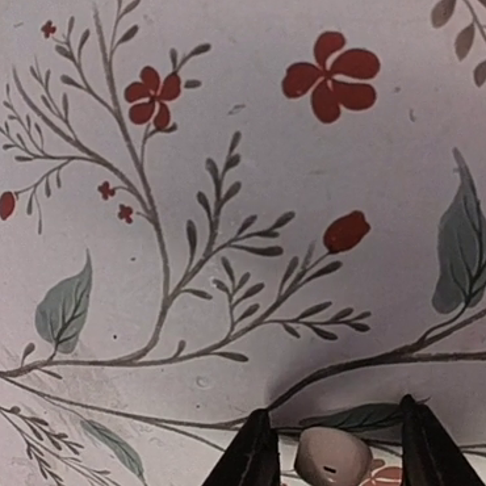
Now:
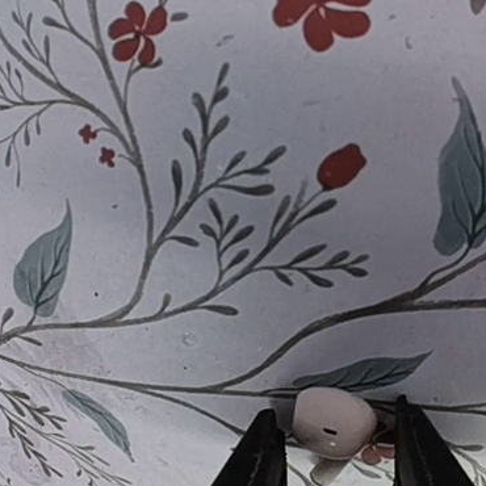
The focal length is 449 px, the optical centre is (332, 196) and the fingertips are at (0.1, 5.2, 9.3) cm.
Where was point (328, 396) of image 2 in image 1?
[330, 435]
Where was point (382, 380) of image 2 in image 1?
[382, 423]
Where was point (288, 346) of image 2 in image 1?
[294, 390]
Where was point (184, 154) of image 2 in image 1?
[198, 215]
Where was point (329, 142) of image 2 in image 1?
[335, 209]
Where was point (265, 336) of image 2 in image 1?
[274, 381]
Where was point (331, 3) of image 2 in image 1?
[339, 75]
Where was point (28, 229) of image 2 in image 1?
[49, 273]
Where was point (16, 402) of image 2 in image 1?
[35, 427]
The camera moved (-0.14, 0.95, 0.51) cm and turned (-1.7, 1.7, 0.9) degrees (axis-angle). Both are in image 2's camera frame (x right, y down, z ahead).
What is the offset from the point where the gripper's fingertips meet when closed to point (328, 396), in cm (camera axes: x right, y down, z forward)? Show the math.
In image 1: (330, 435)
Lens distortion: too large to triangulate
Depth ≈ 8.9 cm
Right of the camera ≈ -0.1 cm
Down from the camera ≈ 4.2 cm
From the fingertips = (right, down, depth) - fingertips = (-0.1, 4.2, 8.9) - (0.1, 5.2, 9.3) = (-0.2, -1.0, -0.4) cm
If I closed now, would that point be between the fingertips? maybe
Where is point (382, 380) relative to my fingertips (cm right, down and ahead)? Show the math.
In image 1: (382, 423)
Lens distortion: too large to triangulate
Depth ≈ 9.1 cm
Right of the camera ≈ 1.1 cm
Down from the camera ≈ 4.0 cm
From the fingertips = (right, down, depth) - fingertips = (1.1, 4.0, 9.1) - (0.1, 5.2, 9.3) = (1.0, -1.2, -0.2) cm
If I closed now, would that point be between the fingertips? maybe
